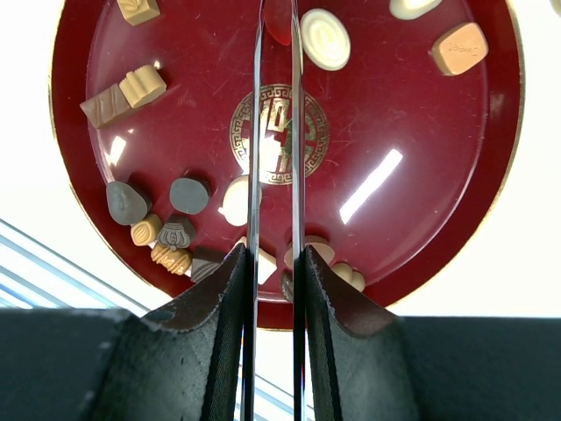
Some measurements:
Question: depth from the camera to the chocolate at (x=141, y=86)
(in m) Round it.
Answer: 0.22 meters

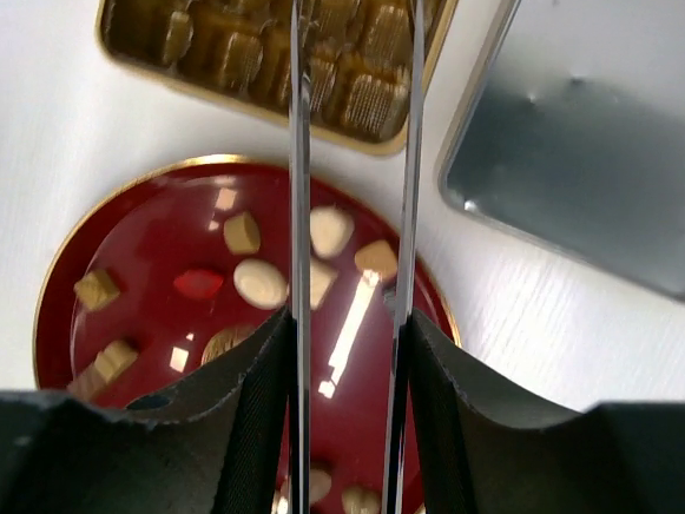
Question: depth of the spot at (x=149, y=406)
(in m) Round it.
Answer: 0.07 meters

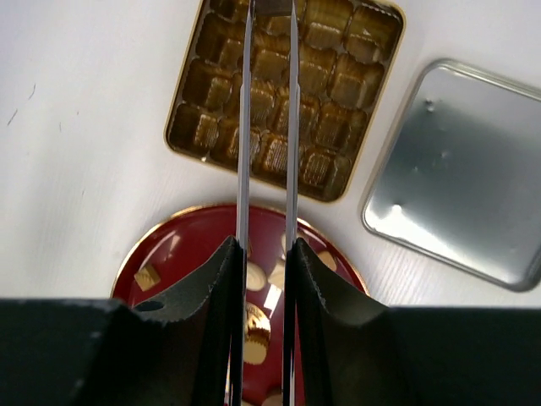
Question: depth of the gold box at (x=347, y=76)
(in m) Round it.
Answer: 0.33 meters

